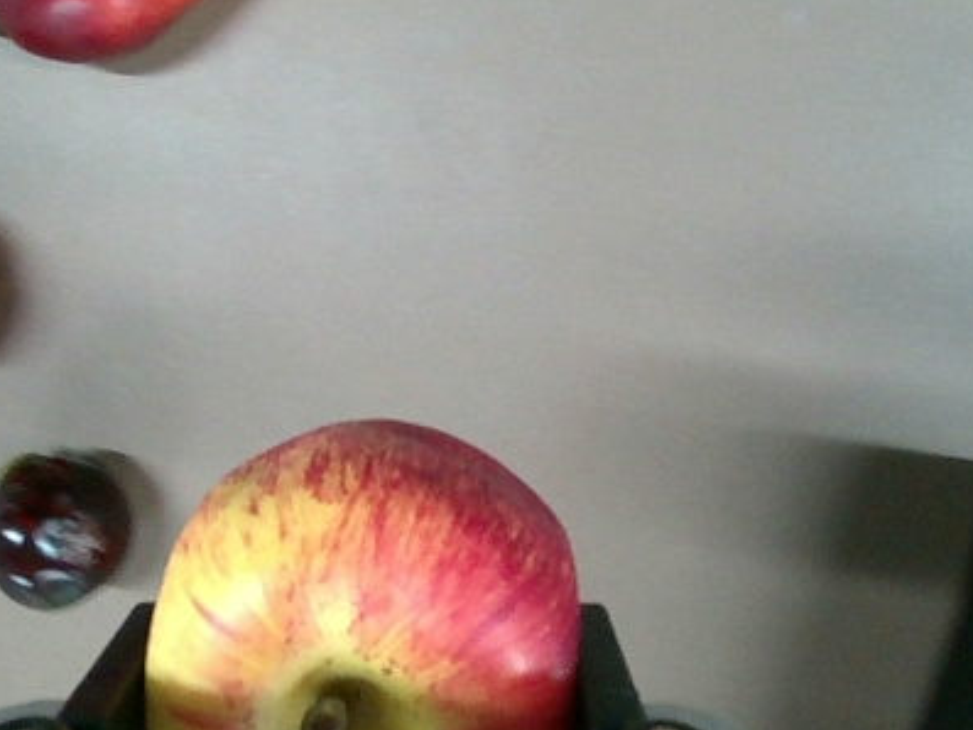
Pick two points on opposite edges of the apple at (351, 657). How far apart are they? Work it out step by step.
True span ≈ 6.0 cm
Endpoints: (148, 657), (574, 657)
Apparent span = 574 - 148 = 426 px
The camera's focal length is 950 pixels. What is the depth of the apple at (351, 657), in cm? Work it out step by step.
Distance from the camera = focal length * true span / apparent span = 950 * 6.0 / 426 = 13.4 cm
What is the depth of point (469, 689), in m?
0.127
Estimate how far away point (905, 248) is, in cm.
34.9
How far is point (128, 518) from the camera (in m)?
0.396
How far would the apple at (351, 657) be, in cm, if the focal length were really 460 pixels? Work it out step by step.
Distance from the camera = focal length * true span / apparent span = 460 * 6.0 / 426 = 6.5 cm
